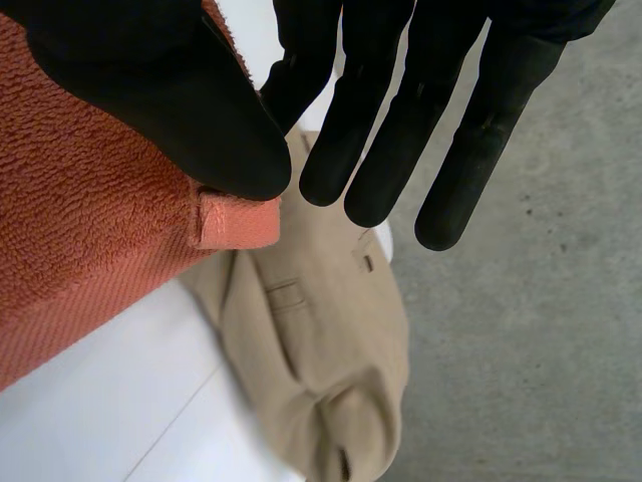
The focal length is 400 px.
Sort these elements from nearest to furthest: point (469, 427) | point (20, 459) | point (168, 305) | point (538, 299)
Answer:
point (20, 459), point (168, 305), point (538, 299), point (469, 427)

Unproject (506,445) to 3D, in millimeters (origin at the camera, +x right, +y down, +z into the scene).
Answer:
(370, 407, 768)

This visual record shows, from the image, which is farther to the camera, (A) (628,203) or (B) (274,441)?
(A) (628,203)

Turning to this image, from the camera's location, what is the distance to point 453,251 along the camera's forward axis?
644 mm

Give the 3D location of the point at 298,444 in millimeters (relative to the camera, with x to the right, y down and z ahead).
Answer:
(-12, 125, 238)

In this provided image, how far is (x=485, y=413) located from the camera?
754mm

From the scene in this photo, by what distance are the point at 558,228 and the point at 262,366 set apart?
1.728ft

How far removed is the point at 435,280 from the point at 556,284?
0.181m

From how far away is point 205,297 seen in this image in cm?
22.4

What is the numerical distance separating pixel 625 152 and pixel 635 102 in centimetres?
6.1

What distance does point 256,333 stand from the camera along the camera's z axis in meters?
0.224

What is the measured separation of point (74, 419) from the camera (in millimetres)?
166

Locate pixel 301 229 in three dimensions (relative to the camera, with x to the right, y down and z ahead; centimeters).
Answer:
(-0.9, -0.5, 22.0)

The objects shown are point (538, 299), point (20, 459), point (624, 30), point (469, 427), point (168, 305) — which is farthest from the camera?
point (469, 427)

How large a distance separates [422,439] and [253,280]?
2.554 ft

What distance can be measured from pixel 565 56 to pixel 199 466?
0.582 metres

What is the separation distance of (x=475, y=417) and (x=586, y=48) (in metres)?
0.648

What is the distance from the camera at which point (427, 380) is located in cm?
76.8

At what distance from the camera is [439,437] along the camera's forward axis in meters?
0.817

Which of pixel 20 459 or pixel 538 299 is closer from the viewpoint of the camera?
pixel 20 459

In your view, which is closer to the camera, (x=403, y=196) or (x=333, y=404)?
(x=333, y=404)

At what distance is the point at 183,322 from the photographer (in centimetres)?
22.6

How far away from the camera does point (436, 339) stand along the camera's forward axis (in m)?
0.723
